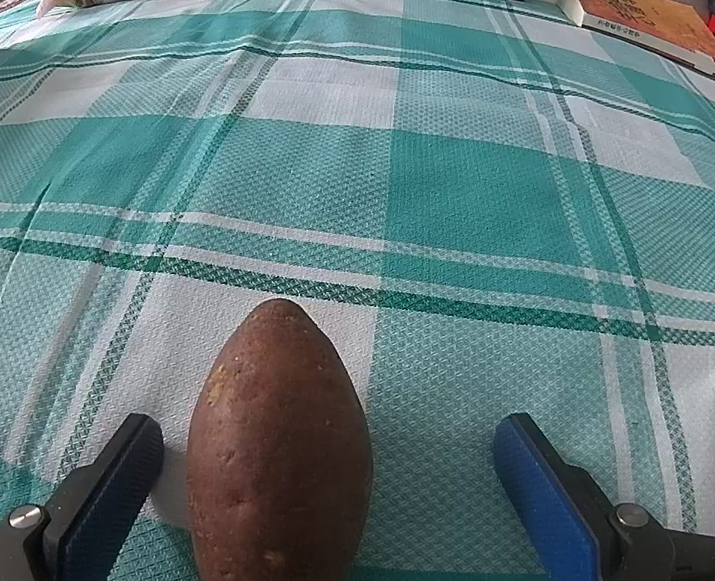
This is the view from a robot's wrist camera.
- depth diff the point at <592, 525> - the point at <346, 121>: -14.1 cm
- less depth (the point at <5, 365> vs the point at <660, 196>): The point at <5, 365>
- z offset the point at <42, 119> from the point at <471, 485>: 10.6 cm
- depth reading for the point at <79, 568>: 5.8 cm
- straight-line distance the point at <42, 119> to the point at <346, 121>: 18.3 cm
